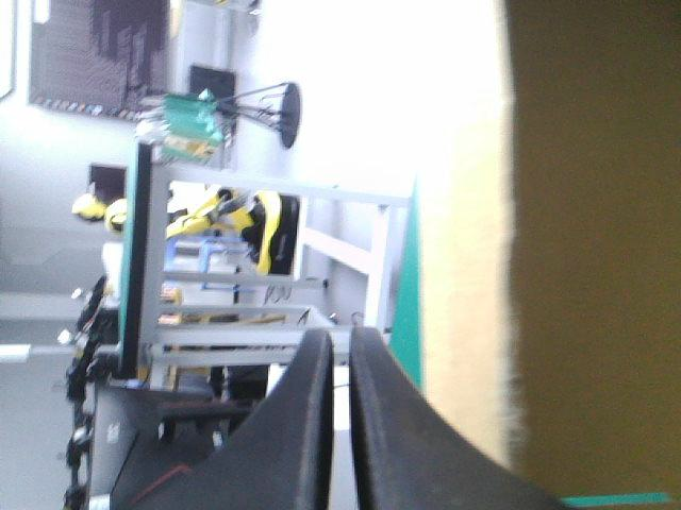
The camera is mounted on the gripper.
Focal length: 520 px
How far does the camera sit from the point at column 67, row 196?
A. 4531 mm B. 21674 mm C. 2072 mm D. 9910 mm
A. 4531 mm

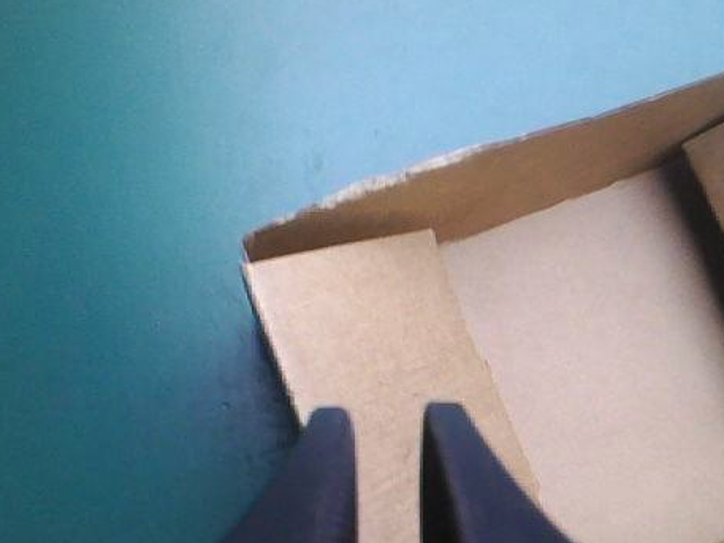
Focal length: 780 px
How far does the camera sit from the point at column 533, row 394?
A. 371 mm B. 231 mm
A. 371 mm

